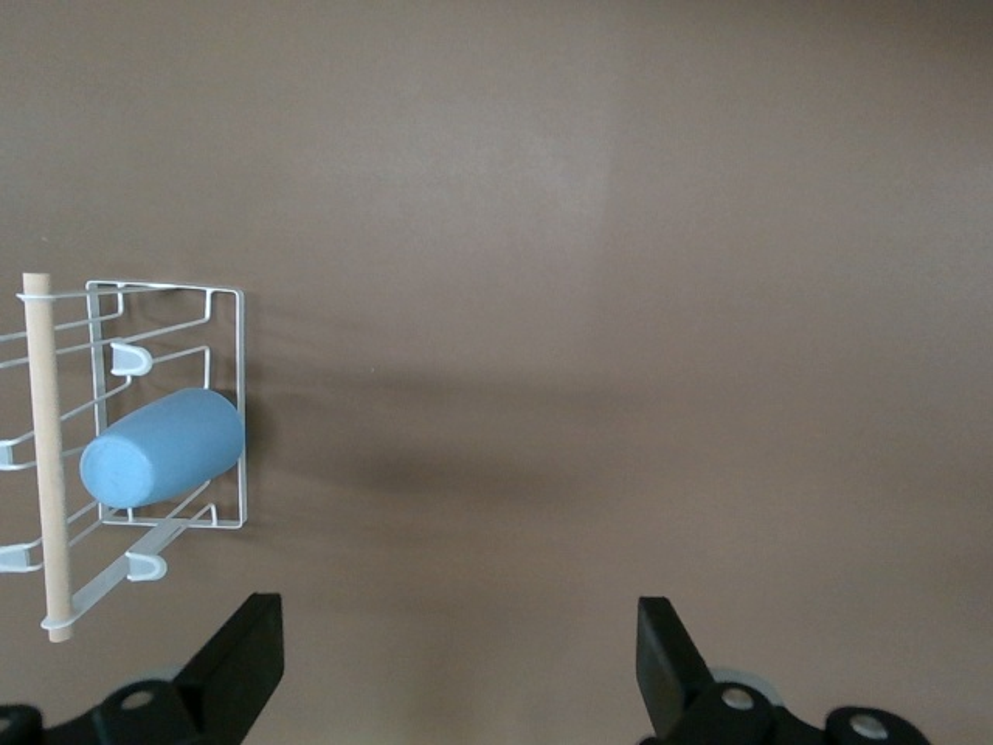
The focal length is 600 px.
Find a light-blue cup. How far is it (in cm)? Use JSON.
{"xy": [180, 441], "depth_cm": 44.2}
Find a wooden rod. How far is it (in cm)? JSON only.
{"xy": [39, 325], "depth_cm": 36.8}
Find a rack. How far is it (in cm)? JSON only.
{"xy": [160, 337], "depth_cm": 53.9}
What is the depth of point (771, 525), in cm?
60.3
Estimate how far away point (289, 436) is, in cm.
56.4
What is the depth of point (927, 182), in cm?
53.6
